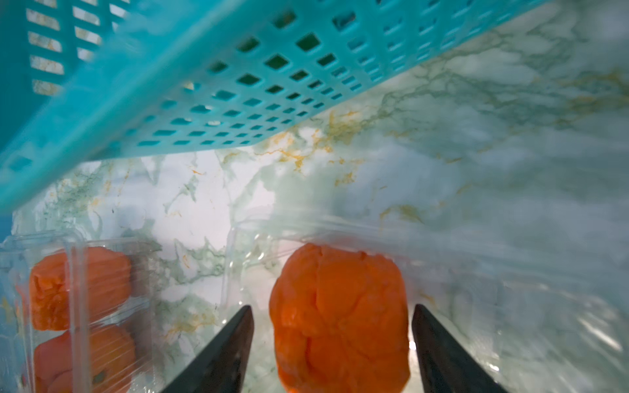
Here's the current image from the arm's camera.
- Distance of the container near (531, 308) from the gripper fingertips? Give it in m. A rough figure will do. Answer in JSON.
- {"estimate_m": 0.09}
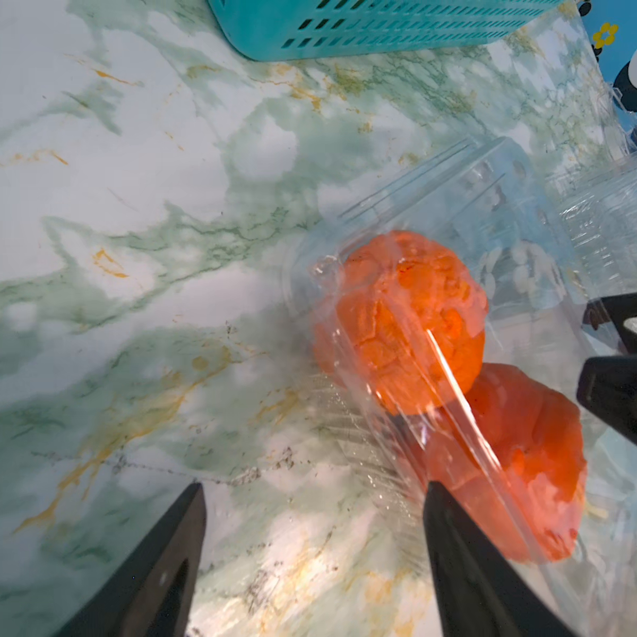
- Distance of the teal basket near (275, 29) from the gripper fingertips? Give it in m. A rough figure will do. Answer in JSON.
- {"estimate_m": 0.18}
